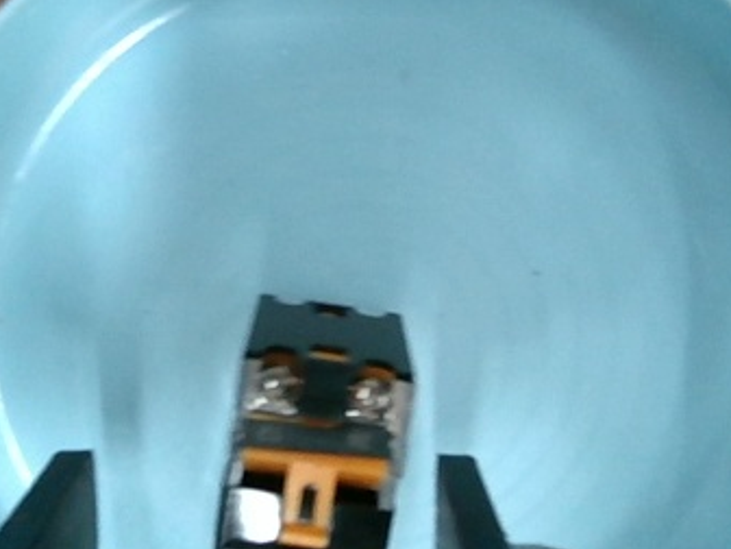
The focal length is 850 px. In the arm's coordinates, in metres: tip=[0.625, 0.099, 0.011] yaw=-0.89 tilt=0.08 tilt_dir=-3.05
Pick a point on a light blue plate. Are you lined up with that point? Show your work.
Light blue plate: at (484, 103)
Where the gripper would land: (262, 520)
Error right in the image ≈ 0.044 m
Error up in the image ≈ 0.079 m
Image right, in the arm's axes = (cos(yaw), sin(yaw)) = (cos(-0.89), sin(-0.89)) = (0.629, -0.777)
Image up, in the arm's axes = (-sin(yaw), cos(yaw)) = (0.777, 0.629)
Move = error right · image right + error up · image up = 0.044 · (0.629, -0.777) + 0.079 · (0.777, 0.629) = (0.089, 0.016) m
New position = tip + move = (0.625, 0.099) + (0.089, 0.016) = (0.714, 0.115) m
Distance to move = √(0.089² + 0.016²) = 0.090 m
Lined up (within 0.02 m)? 0.090 ≥ 0.02, so no
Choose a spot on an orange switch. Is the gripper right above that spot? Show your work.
Orange switch: at (310, 462)
Where the gripper would land: (262, 520)
Error right in the image ≈ 0.011 m
Error up in the image ≈ 0.023 m
Image right, in the arm's axes = (cos(yaw), sin(yaw)) = (cos(-0.89), sin(-0.89)) = (0.629, -0.777)
Image up, in the arm's axes = (-sin(yaw), cos(yaw)) = (0.777, 0.629)
Move = error right · image right + error up · image up = 0.011 · (0.629, -0.777) + 0.023 · (0.777, 0.629) = (0.025, 0.006) m
New position = tip + move = (0.625, 0.099) + (0.025, 0.006) = (0.650, 0.105) m
Distance to move = √(0.025² + 0.006²) = 0.026 m
Lined up (within 0.02 m)? 0.026 ≥ 0.02, so no
